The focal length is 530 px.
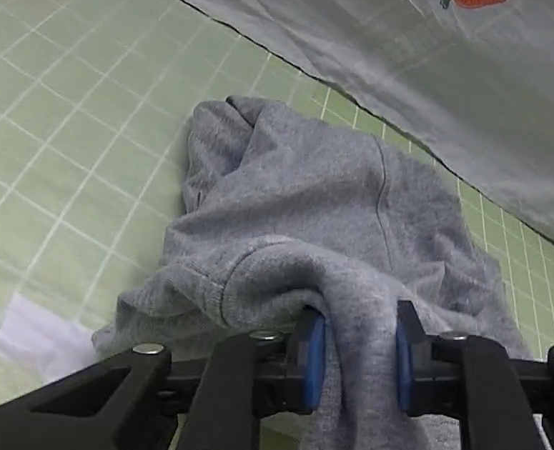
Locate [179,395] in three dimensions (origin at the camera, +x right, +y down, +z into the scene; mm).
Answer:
(-19, 32, 96)

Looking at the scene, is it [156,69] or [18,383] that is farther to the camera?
[156,69]

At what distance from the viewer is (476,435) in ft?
0.218

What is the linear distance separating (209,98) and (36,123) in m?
0.163

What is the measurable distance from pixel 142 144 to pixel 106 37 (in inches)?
4.75

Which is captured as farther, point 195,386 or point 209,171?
point 209,171

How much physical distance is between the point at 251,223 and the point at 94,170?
0.117 meters

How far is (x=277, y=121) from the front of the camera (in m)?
0.379

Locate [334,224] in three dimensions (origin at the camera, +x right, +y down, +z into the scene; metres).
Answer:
(0.041, 0.000, 0.378)

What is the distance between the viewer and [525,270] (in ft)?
1.906

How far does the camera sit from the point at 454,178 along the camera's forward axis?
2.015 feet

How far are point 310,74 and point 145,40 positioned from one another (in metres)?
0.196

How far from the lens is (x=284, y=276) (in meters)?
0.148

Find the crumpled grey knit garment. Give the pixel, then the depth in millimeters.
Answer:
[319,209], 370 millimeters

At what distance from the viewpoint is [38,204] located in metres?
0.315

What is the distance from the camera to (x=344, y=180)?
37.2cm

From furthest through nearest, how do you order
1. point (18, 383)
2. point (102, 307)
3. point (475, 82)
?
point (475, 82), point (102, 307), point (18, 383)

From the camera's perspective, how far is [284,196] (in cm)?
34.1
